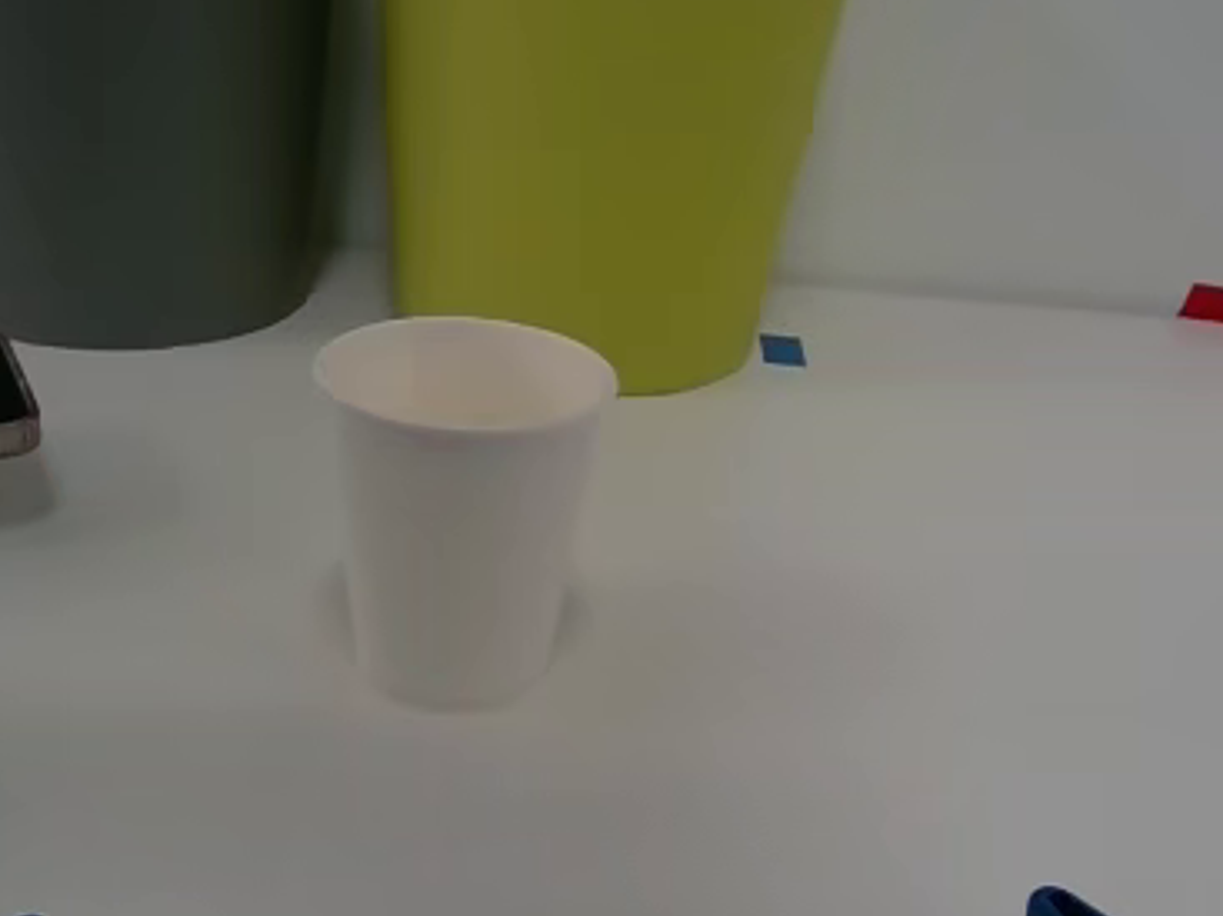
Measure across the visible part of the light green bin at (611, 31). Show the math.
Real span: about 16.8 cm
Edges: (381, 26), (821, 82)
Apparent span = sqrt((821 - 381)^2 + (82 - 26)^2) = 444 px
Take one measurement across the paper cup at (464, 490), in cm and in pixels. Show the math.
Real span: about 10.1 cm
Edges: (464, 318), (464, 711)
Apparent span = 711 - 318 = 393 px
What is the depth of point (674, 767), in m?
0.320
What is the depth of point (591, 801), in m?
0.307
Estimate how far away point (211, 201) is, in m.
0.514
